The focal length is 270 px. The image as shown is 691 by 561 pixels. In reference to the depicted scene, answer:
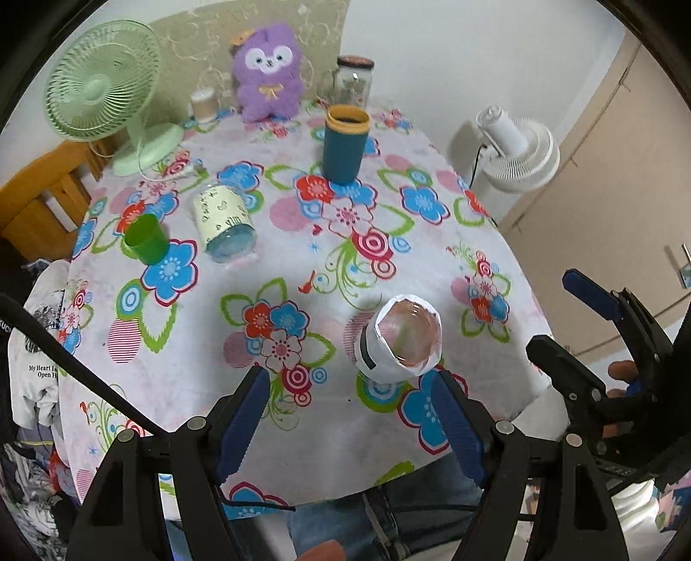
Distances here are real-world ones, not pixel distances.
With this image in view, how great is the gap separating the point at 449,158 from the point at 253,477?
1.043 m

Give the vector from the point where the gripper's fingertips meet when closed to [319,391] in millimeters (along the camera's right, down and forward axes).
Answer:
(-28, 53, 118)

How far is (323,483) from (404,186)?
0.416 meters

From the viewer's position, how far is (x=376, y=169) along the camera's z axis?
399 mm

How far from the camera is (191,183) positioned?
33.9cm

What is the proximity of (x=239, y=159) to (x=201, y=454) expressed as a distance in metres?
0.443

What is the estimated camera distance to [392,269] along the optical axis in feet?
1.043

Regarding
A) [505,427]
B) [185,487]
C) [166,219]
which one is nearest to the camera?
[185,487]

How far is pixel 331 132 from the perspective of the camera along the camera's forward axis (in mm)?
290

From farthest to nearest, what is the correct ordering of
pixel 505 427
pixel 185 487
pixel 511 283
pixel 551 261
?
pixel 551 261 → pixel 511 283 → pixel 505 427 → pixel 185 487

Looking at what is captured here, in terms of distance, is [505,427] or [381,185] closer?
[505,427]

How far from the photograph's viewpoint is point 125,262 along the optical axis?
0.881ft

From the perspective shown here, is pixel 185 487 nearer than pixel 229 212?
Yes

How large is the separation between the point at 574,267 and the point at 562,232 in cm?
17.3

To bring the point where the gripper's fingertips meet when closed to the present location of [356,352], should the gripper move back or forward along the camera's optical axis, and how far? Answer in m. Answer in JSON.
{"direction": "forward", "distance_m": 0.124}

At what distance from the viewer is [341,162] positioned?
0.330 m

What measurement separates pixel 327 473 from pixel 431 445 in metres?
0.109

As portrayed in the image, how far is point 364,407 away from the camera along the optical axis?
24.7cm

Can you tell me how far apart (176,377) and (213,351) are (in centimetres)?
5.3

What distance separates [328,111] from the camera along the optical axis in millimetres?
283

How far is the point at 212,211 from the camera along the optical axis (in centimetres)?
24.1

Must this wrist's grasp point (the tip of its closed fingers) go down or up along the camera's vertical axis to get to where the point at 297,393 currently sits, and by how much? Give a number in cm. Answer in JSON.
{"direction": "down", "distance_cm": 5.5}

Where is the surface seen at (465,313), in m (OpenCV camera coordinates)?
(0.147, 0.015, 0.309)

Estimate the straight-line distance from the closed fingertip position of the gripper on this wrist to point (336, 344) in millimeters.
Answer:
141

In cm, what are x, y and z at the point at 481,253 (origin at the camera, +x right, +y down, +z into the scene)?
(19.8, -7.1, 35.6)

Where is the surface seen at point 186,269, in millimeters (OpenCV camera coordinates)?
(-197, -39, 280)

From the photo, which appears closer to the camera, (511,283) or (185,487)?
(185,487)
